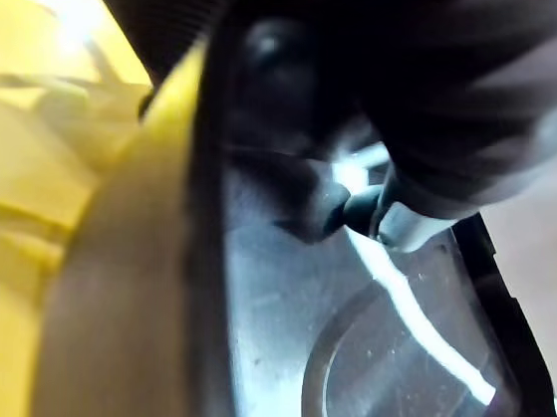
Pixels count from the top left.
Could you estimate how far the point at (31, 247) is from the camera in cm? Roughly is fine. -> 9 centimeters
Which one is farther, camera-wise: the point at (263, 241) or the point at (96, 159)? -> The point at (96, 159)
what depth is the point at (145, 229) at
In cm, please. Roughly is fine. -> 7 centimeters
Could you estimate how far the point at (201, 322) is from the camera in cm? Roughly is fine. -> 7 centimeters
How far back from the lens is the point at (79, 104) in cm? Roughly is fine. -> 12 centimeters
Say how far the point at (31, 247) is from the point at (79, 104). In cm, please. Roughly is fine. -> 6 centimeters
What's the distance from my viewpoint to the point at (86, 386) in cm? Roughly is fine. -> 6 centimeters
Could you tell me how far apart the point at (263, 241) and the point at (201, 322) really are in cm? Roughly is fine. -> 3 centimeters
